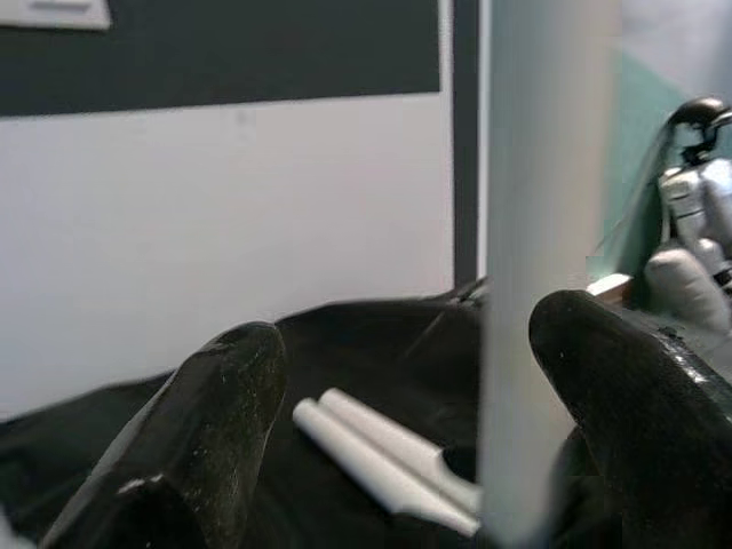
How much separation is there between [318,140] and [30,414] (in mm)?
426

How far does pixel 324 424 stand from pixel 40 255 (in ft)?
1.015

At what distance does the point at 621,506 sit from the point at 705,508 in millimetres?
15

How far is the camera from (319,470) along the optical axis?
0.382 m

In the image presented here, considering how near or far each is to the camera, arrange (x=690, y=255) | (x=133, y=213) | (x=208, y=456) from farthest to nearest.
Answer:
(x=690, y=255)
(x=133, y=213)
(x=208, y=456)

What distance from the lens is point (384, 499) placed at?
1.114 feet

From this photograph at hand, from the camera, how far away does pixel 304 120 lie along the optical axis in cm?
55.2

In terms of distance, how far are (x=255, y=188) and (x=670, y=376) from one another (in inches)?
20.39

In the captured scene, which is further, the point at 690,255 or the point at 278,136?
the point at 690,255

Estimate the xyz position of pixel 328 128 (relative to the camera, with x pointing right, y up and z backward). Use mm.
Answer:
(-58, 190, -575)

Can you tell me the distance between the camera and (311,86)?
546mm

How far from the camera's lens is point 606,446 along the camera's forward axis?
7.6cm

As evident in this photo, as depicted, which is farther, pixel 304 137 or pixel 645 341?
pixel 304 137

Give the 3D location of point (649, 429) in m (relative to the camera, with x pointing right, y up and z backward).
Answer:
(0.040, -0.022, -0.067)

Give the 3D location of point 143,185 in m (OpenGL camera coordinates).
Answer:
(-0.235, 0.095, -0.461)

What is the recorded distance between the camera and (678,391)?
6.3 cm

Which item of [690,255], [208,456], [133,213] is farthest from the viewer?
[690,255]

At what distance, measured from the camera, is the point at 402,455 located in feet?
1.228

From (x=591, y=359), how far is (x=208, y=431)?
0.065 m

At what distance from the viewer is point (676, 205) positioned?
2.870 ft

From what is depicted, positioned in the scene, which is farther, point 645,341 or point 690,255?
point 690,255

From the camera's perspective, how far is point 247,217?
21.19 inches
